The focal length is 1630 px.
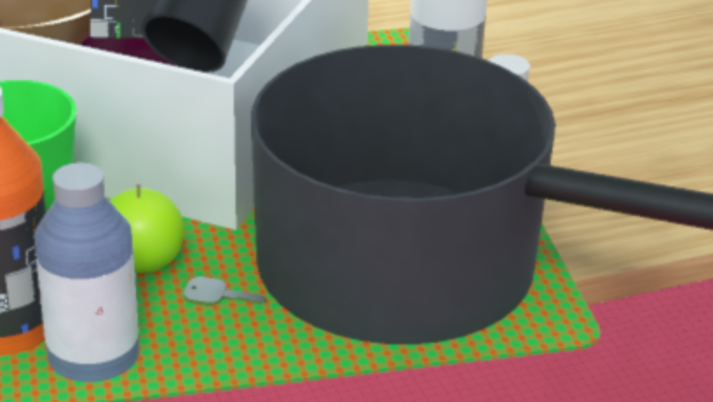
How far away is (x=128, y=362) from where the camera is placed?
1027 mm

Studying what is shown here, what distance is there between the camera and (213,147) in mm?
1131

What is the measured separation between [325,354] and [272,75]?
0.736 ft

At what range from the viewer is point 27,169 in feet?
3.232

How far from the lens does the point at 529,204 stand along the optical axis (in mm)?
1045

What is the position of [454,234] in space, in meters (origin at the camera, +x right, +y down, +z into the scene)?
(0.061, 0.021, 1.014)

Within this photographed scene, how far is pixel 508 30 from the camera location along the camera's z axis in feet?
4.701

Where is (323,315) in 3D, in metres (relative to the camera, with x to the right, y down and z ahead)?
(-0.022, 0.075, 1.062)

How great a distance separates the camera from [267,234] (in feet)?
3.520

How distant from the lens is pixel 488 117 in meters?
1.159

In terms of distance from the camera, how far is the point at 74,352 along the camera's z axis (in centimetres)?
100.6

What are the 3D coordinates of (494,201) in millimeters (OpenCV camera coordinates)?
(85, 0, 1014)

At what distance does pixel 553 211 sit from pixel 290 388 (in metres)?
1.320

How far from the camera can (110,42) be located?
135.5 centimetres
